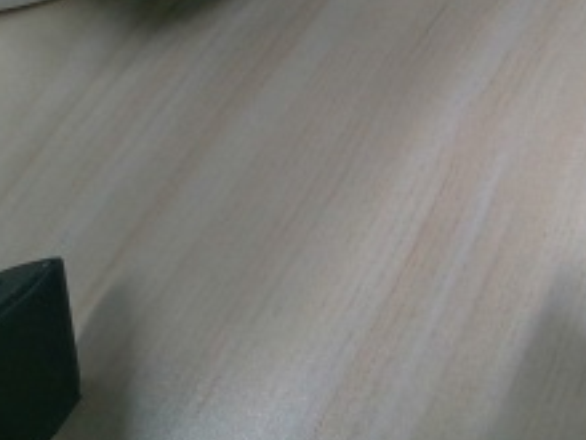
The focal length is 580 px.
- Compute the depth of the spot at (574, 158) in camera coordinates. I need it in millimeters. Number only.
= 120
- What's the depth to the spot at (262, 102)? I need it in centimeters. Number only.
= 12.7
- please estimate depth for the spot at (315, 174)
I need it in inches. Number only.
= 4.6
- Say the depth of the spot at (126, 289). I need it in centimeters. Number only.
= 10.6
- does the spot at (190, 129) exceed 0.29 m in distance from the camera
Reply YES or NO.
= NO.
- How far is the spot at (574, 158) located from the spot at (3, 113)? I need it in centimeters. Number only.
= 12.1
